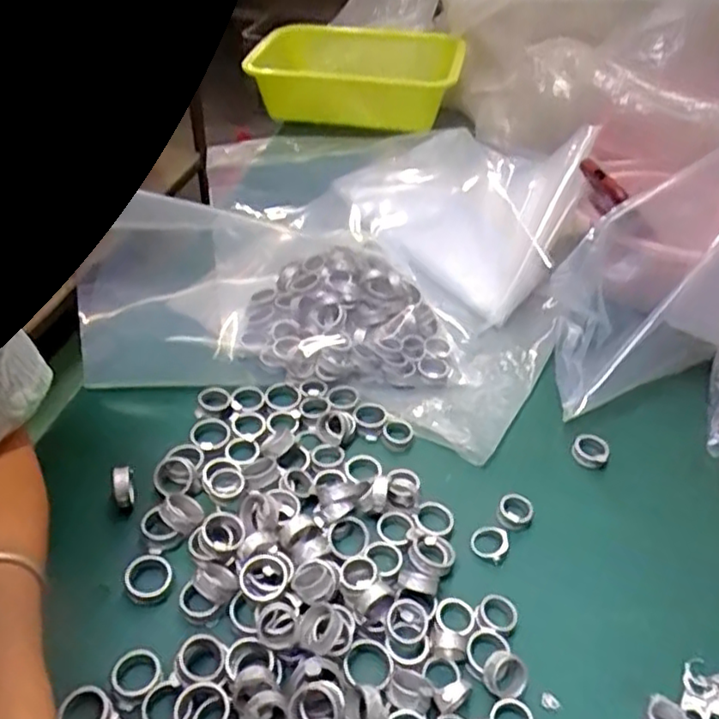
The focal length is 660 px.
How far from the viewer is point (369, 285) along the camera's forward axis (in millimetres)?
578

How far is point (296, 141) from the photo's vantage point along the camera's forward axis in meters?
0.88

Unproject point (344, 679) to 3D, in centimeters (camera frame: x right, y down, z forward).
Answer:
(-0.8, 16.8, 35.0)

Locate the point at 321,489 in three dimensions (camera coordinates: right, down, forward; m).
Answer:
(-0.024, 0.082, 0.421)

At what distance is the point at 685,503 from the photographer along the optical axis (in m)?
0.48

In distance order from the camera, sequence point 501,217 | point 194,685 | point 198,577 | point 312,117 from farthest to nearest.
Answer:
point 312,117
point 501,217
point 198,577
point 194,685

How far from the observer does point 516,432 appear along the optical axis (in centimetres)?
53.6

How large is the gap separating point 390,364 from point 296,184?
39.2 cm

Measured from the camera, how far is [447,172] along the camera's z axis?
814mm

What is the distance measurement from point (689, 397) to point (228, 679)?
1.344ft

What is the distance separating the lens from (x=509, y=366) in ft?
1.81

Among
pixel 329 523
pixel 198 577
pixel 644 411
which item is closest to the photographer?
pixel 198 577

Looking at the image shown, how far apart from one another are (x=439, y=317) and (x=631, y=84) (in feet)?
1.16

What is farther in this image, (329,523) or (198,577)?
(329,523)

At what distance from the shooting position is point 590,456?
0.49 m

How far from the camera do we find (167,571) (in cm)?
39.4

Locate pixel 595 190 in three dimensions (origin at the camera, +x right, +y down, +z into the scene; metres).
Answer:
(0.210, -0.151, 0.591)

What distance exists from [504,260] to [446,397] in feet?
0.59

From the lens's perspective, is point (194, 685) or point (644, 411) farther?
point (644, 411)

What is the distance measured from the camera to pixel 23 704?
0.912 ft

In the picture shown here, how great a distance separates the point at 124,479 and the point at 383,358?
21.4cm

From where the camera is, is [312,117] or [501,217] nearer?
[501,217]

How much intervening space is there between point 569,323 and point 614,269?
0.06 metres
